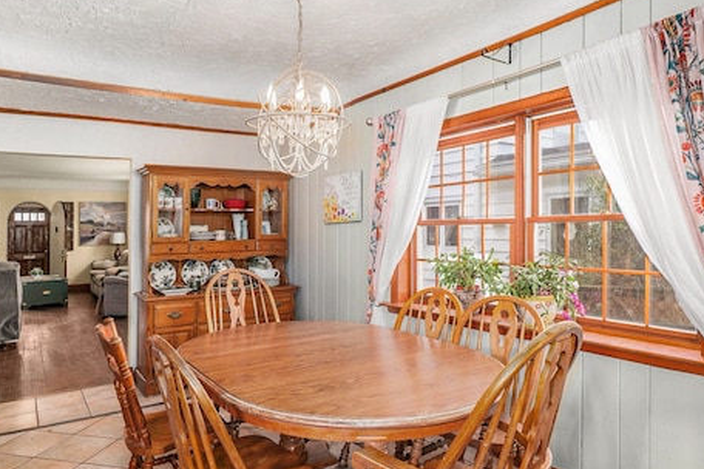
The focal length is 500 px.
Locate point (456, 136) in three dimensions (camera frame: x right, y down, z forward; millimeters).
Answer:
(683, -648, 3333)

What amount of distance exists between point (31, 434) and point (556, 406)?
3.31 metres

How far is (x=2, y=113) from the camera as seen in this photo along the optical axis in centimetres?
378

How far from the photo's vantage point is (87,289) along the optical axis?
1006 cm

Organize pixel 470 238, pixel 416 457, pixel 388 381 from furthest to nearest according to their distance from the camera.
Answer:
pixel 470 238 > pixel 416 457 > pixel 388 381

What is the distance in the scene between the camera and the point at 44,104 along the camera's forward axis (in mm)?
3697

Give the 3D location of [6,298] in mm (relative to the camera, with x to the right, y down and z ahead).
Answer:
(-3844, 714, 5354)

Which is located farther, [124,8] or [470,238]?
[470,238]

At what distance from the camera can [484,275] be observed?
286cm

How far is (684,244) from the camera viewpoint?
2.07 meters

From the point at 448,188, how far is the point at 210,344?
1935 mm

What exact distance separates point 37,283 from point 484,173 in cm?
780

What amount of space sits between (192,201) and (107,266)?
6.11 meters

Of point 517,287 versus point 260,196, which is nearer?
point 517,287

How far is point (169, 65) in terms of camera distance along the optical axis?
11.2ft

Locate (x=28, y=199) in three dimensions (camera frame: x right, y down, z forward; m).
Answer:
(-6.55, -0.70, 9.75)

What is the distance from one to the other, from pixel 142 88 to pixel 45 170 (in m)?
5.39

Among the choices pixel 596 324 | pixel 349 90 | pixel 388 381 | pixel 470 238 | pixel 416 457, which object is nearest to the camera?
pixel 388 381

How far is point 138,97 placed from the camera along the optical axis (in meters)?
3.62

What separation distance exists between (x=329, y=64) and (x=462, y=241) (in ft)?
4.99

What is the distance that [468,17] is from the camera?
2.76 m

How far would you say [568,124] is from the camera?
273cm

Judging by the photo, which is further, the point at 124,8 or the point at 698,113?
the point at 124,8
